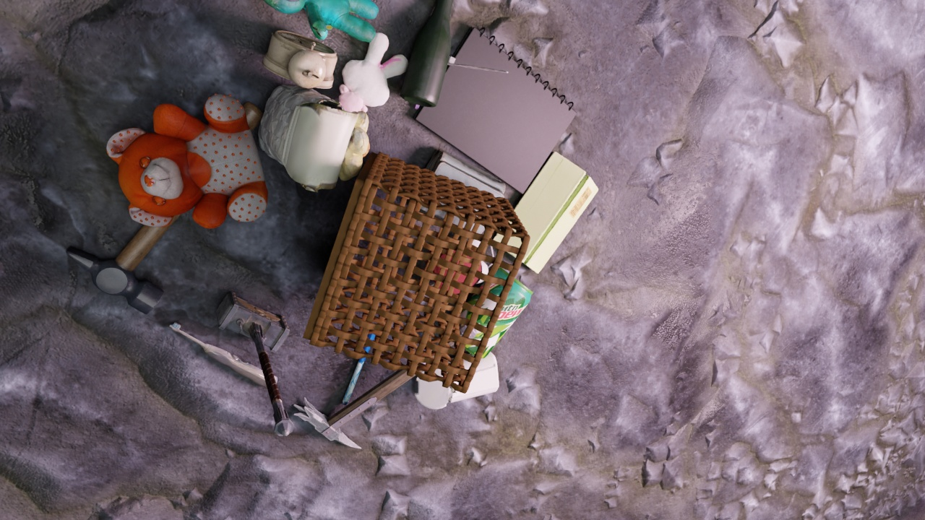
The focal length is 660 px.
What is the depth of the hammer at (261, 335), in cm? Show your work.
Edges: (223, 298), (293, 428)
True span across the line of sight ≈ 19.4 cm
Apparent span = sqrt((293 - 223)^2 + (428 - 298)^2) = 148 px
Depth = focal length * true span / apparent span = 660 * 19.4 / 148 = 86.5 cm
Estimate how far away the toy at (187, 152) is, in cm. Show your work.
Edges: (107, 152), (259, 153)
True span across the line of sight ≈ 19.1 cm
Apparent span = sqrt((259 - 107)^2 + (153 - 152)^2) = 152 px
Depth = focal length * true span / apparent span = 660 * 19.1 / 152 = 82.9 cm
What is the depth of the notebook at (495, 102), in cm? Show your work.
Edges: (448, 68), (557, 144)
True span across the line of sight ≈ 21.0 cm
Apparent span = sqrt((557 - 448)^2 + (144 - 68)^2) = 133 px
Depth = focal length * true span / apparent span = 660 * 21.0 / 133 = 104.2 cm
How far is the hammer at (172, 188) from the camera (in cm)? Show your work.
Edges: (82, 265), (261, 111)
True span across the line of sight ≈ 31.7 cm
Apparent span = sqrt((261 - 82)^2 + (265 - 111)^2) = 236 px
Depth = focal length * true span / apparent span = 660 * 31.7 / 236 = 88.7 cm
